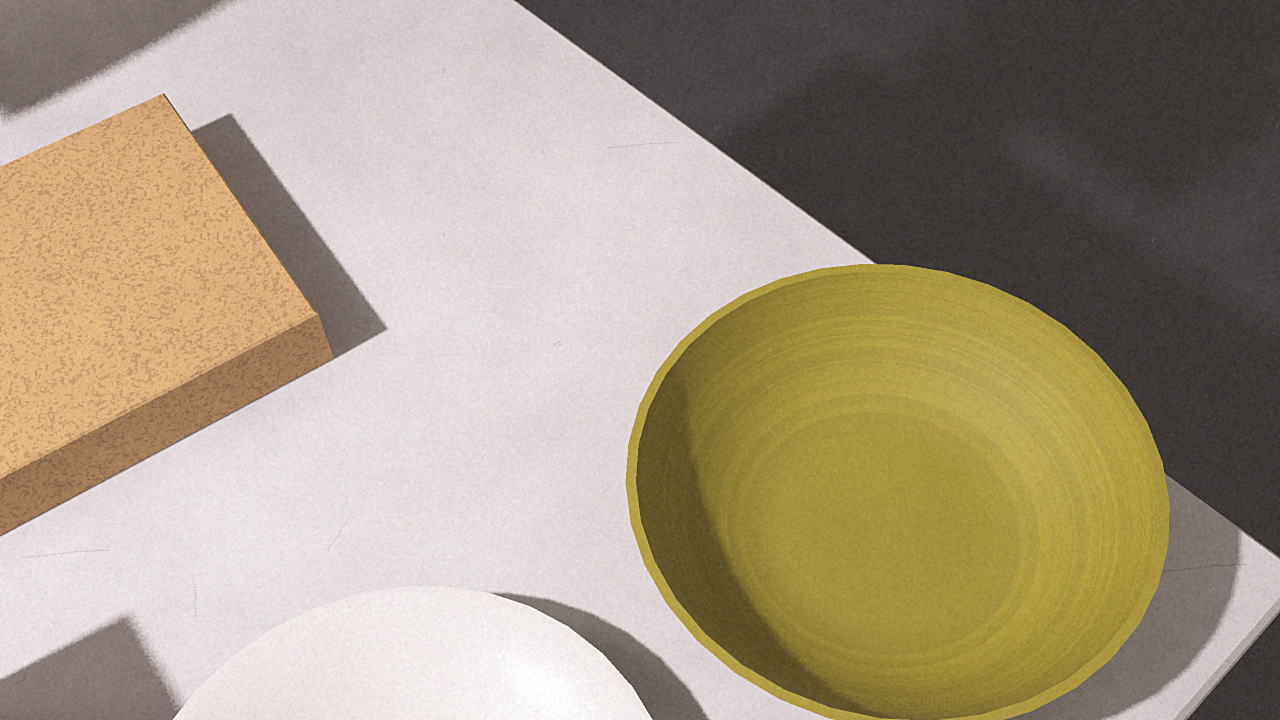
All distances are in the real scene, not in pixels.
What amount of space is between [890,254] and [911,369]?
3.639ft

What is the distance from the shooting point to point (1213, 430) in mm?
1406

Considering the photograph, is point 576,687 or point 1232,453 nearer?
point 576,687

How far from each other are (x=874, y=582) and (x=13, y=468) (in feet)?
0.858

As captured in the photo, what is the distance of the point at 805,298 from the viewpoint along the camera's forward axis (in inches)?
17.83

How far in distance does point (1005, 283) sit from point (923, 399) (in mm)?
1107

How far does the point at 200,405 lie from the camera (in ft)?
1.504

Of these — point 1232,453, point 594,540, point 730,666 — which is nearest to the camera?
point 730,666

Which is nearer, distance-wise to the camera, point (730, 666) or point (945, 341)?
point (730, 666)

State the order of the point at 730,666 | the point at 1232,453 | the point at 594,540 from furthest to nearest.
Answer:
the point at 1232,453, the point at 594,540, the point at 730,666

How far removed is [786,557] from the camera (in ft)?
1.410

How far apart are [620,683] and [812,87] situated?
54.58 inches

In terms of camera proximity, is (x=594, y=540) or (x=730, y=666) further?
(x=594, y=540)

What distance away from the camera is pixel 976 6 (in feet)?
5.808

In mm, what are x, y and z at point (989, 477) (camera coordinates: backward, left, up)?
(-444, -109, -37)

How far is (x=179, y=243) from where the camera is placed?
479mm

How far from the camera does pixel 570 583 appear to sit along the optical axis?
0.431 m

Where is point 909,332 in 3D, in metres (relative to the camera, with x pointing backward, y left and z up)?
(-0.457, -0.087, 0.009)

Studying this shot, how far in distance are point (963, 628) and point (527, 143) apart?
24.4 centimetres

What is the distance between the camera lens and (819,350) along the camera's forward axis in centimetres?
45.9

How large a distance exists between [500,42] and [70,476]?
9.43 inches

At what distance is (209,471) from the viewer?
45.8cm

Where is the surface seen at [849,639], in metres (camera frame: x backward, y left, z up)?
(-0.414, -0.061, -0.081)
